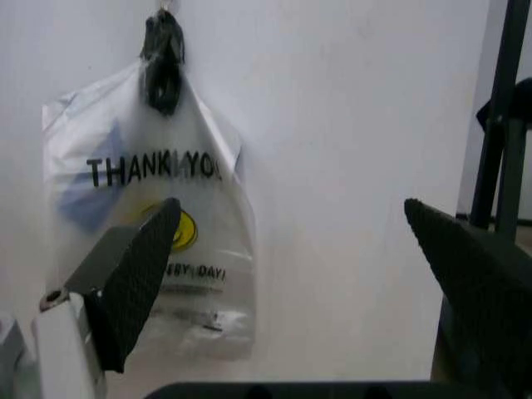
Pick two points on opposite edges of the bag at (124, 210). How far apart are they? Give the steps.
Real size ~ 26.9 cm
Endpoints: (48, 213), (249, 206)
Size in pixels = sqrt((249 - 48)**2 + (213 - 206)**2) = 201 px
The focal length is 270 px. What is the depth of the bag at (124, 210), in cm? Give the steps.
Depth = focal length * real size / size in pixels = 270 * 26.9 / 201 = 36.1 cm
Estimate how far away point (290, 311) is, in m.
0.486
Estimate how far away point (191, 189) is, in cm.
44.7
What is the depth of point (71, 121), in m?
0.363
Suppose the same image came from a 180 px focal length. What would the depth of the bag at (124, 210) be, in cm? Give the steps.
Depth = focal length * real size / size in pixels = 180 * 26.9 / 201 = 24.1 cm
